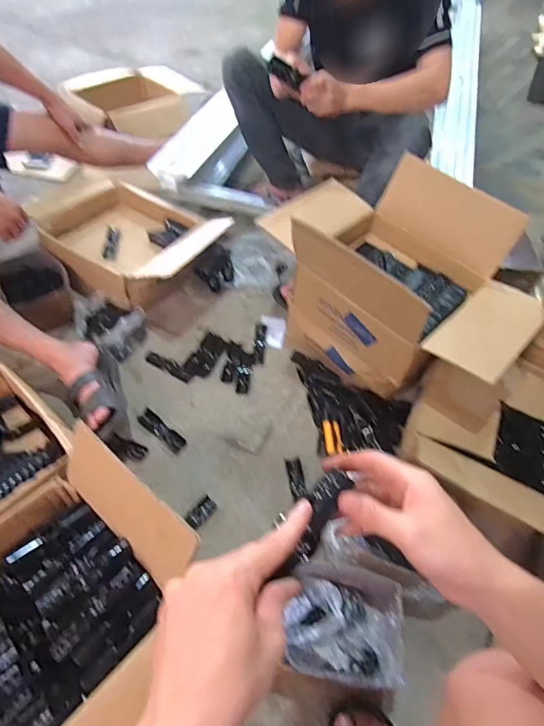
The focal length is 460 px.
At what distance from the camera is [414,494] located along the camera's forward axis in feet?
1.236

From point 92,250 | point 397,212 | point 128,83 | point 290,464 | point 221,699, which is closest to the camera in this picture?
point 221,699

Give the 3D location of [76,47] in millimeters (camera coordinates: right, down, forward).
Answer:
(-970, -1560, 2268)

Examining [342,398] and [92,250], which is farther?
[92,250]

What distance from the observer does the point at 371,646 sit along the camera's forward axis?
0.726m

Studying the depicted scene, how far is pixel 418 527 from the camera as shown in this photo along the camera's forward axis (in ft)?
1.145

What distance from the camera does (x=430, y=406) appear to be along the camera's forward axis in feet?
3.002

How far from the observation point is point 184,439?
961 mm

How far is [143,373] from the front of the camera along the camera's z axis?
3.452 ft

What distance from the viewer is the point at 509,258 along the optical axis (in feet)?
4.387

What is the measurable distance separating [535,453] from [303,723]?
1.985 feet

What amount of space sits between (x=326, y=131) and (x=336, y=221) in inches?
17.00

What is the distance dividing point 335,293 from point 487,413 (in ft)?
1.242

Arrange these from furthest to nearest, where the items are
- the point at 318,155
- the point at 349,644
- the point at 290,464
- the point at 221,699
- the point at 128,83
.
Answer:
the point at 128,83
the point at 318,155
the point at 290,464
the point at 349,644
the point at 221,699

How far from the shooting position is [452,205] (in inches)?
37.27

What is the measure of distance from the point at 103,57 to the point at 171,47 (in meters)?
0.340

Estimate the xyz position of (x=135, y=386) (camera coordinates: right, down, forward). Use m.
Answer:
(-0.308, 0.053, 1.028)

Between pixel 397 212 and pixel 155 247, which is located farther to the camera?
pixel 155 247

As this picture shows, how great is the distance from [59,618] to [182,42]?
2.628 metres

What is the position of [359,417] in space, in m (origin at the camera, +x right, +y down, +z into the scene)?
(0.189, 0.118, 0.991)

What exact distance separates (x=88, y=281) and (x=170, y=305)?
8.15 inches

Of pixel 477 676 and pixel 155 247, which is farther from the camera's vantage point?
pixel 155 247

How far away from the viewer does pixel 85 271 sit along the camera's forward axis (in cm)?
112.3
